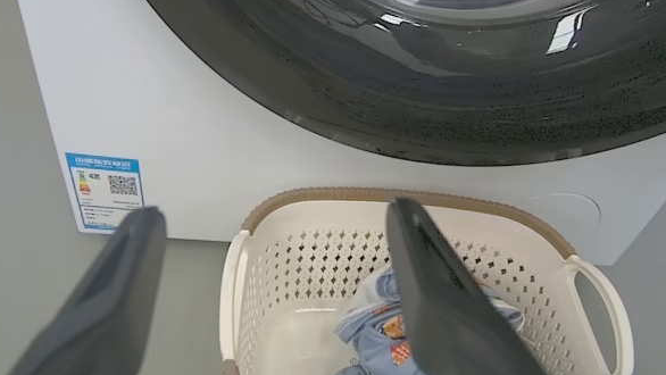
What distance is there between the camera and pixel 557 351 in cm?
47.9

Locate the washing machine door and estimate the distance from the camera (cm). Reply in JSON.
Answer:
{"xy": [271, 52], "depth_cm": 37.1}

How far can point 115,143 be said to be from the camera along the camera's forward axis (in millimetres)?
465

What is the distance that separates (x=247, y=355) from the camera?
0.449 metres

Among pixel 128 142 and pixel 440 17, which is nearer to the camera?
pixel 440 17

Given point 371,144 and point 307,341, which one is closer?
point 371,144

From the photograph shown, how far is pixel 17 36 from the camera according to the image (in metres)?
0.770

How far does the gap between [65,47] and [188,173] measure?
15.3 centimetres

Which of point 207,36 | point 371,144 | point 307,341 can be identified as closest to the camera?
point 207,36

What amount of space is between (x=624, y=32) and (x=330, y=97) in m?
0.198

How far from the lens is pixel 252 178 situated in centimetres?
50.5

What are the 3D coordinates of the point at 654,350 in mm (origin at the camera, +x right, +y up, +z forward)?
(311, -158, 586)

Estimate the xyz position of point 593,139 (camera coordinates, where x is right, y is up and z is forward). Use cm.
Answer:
(18.4, 3.4, 41.0)

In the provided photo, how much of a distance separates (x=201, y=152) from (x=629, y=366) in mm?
353

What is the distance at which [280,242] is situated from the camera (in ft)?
1.626

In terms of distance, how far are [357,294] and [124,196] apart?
9.09 inches

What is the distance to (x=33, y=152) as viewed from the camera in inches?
24.88

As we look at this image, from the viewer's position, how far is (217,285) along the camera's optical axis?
21.91 inches
